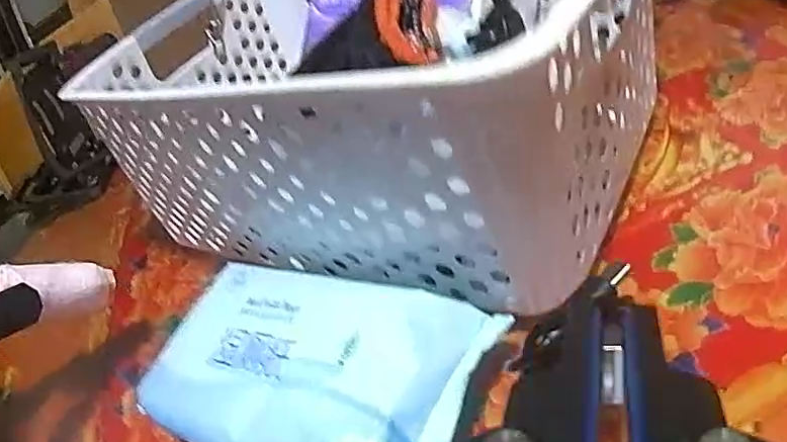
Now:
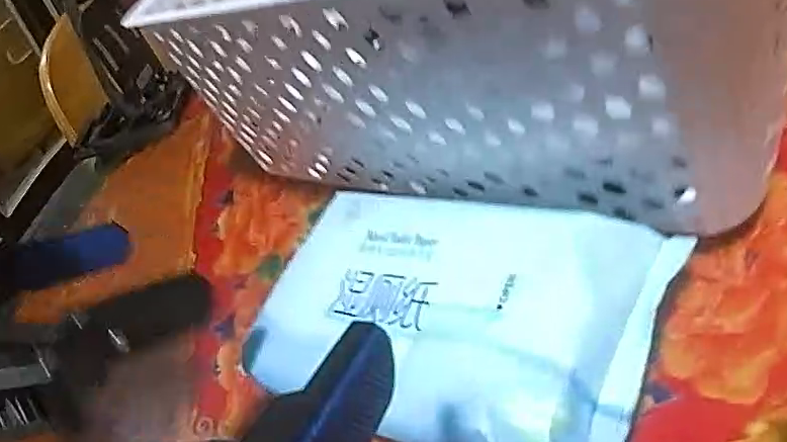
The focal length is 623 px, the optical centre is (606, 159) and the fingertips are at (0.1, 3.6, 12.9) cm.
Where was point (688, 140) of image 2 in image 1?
[496, 233]
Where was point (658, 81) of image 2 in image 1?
[463, 183]
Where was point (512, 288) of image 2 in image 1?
[352, 349]
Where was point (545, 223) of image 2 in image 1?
[386, 297]
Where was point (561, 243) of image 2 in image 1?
[396, 315]
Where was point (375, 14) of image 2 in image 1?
[250, 115]
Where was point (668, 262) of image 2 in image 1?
[487, 335]
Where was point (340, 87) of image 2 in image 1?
[229, 173]
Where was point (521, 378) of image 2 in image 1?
[353, 421]
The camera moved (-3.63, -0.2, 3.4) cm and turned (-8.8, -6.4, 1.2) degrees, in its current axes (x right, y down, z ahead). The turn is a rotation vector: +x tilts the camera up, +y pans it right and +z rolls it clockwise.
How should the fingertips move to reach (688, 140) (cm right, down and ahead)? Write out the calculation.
Same point in image 1: (496, 233)
Lens distortion: small
Without the rotation = (496, 233) rotated by (8.8, 6.4, -1.2) degrees = (568, 138)
Disparity in x = 568 - 688 = -120 px
Pixels from centre = 568 - 606 = -38 px
Depth = (focal length * move right - pixels from centre * move ahead) / disparity = (623 * (-3.63) - (-38) * 3.4) / (-120) = (-2261.49 - (-129.2)) / (-120) = -2132.29 / (-120) = 17.8 cm
Right of the camera = (x - centre x) * depth / focal length = (688 - 606) * 17.8 / 623 = 2.3 cm
Down from the camera = (y - centre y) * depth / focal length = (140 - 159) * 17.8 / 623 = -0.5 cm
Offset = (right, down, depth) - fingertips = (2.3, -0.5, 17.8) - (0.1, 3.6, 12.9) = (2.2, -4.1, 4.9) cm
Is that point where the fingertips would close? no
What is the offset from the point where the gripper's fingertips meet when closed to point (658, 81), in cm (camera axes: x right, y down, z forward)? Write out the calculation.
Same point in image 1: (463, 183)
Lens distortion: small
Without the rotation = (463, 183) rotated by (8.8, 6.4, -1.2) degrees = (534, 90)
Disparity in x = 534 - 658 = -124 px
Pixels from centre = 534 - 606 = -72 px
Depth = (focal length * move right - pixels from centre * move ahead) / disparity = (623 * (-3.63) - (-72) * 3.4) / (-124) = (-2261.49 - (-244.8)) / (-124) = -2016.69 / (-124) = 16.3 cm
Right of the camera = (x - centre x) * depth / focal length = (658 - 606) * 16.3 / 623 = 1.4 cm
Down from the camera = (y - centre y) * depth / focal length = (81 - 159) * 16.3 / 623 = -2.0 cm
Offset = (right, down, depth) - fingertips = (1.4, -2.0, 16.3) - (0.1, 3.6, 12.9) = (1.3, -5.6, 3.4) cm
Is that point where the fingertips would close? no
